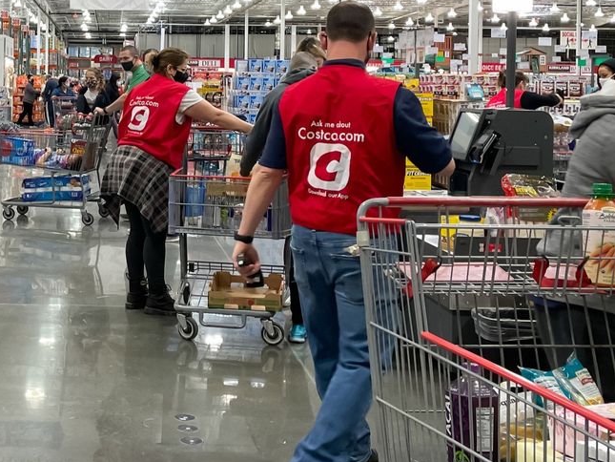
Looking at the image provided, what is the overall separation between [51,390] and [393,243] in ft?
8.73

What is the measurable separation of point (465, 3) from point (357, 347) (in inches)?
1692

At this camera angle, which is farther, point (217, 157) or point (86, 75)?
point (86, 75)

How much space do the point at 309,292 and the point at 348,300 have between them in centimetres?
18

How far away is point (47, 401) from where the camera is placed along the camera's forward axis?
15.3 ft

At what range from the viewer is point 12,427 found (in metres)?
4.30

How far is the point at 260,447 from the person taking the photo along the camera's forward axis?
4215 mm

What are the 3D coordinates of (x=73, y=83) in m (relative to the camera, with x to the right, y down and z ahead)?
(-8.63, -5.45, 37.15)

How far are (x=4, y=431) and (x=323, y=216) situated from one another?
1.84m

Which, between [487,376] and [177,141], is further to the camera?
[177,141]

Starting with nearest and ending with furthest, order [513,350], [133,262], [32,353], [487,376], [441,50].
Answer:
[487,376] < [513,350] < [32,353] < [133,262] < [441,50]

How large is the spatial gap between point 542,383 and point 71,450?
223 cm

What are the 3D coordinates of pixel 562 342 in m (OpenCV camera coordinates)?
(0.72, 0.31, 2.96)

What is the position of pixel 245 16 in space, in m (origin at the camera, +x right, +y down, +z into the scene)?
(-2.92, -10.11, 47.82)

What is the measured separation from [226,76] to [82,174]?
9.26 meters

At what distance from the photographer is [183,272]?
605 cm

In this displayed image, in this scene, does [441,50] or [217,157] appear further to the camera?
[441,50]

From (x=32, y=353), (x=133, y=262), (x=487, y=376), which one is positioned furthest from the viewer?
(x=133, y=262)

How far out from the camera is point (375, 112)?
3248 millimetres

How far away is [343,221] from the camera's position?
3274 mm

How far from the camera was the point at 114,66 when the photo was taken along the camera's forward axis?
44.6 m

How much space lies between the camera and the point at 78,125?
1026 centimetres

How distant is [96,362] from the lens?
5345 millimetres
